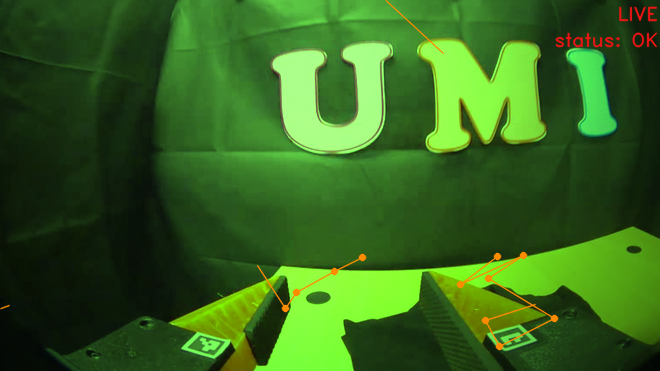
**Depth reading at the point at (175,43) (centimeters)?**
70 cm

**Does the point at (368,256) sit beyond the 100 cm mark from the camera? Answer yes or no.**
No

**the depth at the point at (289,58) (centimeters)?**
63 cm

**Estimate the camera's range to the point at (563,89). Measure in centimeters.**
48 cm

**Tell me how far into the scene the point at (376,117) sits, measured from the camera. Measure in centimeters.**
60 cm

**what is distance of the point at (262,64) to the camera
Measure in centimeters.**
65 cm

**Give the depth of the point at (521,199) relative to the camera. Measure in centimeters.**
57 cm

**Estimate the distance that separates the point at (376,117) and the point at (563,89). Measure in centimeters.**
53 cm

